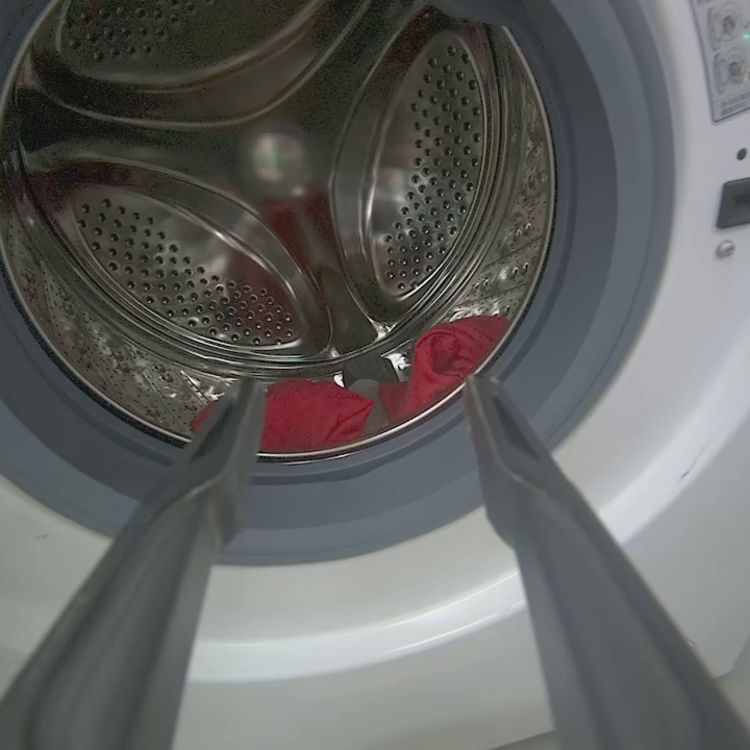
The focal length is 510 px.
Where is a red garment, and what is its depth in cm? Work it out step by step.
Position in the image: (454, 347)
Endpoints: (386, 412), (487, 317)
Size in the image = sqrt((487 - 386)^2 + (412 - 317)^2) = 139 px
Actual size ≈ 12.1 cm
Depth = focal length * actual size / size in the image = 510 * 12.1 / 139 = 44.4 cm
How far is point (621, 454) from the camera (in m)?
0.31
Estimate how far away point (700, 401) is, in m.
0.29
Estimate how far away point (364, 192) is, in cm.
62.1
